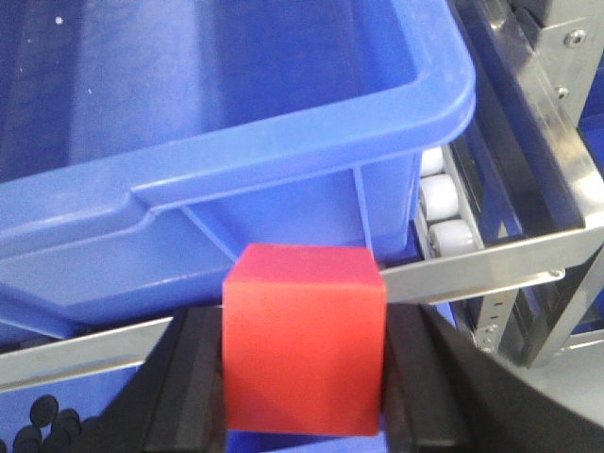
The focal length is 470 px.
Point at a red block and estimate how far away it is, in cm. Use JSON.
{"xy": [305, 307], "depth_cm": 9.4}
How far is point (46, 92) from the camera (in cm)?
42.9
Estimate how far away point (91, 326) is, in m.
0.307
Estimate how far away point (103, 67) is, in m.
0.431
